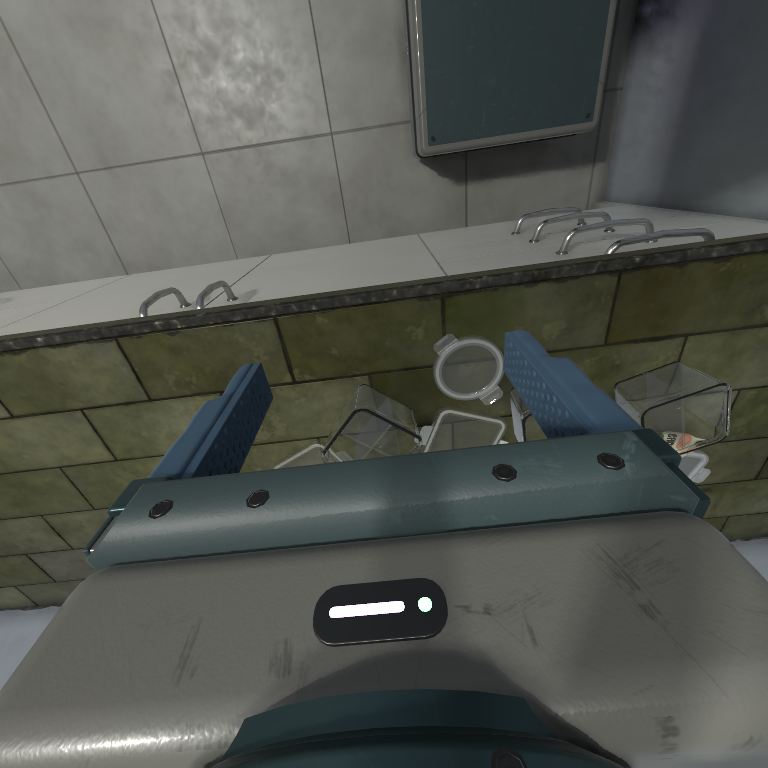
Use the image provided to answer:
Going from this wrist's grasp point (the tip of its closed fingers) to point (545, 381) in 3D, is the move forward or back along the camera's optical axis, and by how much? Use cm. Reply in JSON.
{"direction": "back", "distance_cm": 4.5}

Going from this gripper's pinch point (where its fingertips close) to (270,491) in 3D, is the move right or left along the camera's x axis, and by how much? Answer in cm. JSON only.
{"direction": "left", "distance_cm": 2.4}

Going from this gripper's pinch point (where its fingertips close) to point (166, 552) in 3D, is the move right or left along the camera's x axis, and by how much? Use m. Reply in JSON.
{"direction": "left", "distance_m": 0.040}

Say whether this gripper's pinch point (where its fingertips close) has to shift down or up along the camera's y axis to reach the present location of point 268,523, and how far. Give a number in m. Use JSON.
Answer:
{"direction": "down", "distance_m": 0.035}

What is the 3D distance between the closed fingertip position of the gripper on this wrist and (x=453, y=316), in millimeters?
314

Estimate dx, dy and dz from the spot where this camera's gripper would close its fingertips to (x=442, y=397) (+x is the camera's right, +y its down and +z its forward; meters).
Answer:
(0.087, 0.028, 0.355)

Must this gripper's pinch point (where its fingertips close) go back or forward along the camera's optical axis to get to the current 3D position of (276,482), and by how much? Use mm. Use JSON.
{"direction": "back", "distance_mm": 88}

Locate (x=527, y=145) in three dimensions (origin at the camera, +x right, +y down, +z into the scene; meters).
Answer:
(0.439, -0.730, 1.068)

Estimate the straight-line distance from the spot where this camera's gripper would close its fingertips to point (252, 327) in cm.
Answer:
34.5

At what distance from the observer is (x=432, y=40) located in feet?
2.487

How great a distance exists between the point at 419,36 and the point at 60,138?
107.4 cm

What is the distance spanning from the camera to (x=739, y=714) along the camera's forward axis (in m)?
0.038

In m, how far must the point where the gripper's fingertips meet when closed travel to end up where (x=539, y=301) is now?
0.359

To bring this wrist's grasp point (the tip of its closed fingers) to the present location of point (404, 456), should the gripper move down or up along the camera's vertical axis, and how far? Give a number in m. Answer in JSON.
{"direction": "down", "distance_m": 0.024}

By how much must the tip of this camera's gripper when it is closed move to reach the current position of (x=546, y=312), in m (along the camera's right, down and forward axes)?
(0.211, -0.085, 0.290)

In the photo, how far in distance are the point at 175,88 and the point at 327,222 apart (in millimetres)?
527

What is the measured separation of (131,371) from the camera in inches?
19.11

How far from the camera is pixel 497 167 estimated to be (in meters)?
1.096

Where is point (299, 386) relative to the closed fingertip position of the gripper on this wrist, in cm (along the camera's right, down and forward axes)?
(-12.2, 1.2, 34.0)

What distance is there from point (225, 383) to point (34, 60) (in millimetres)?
1220
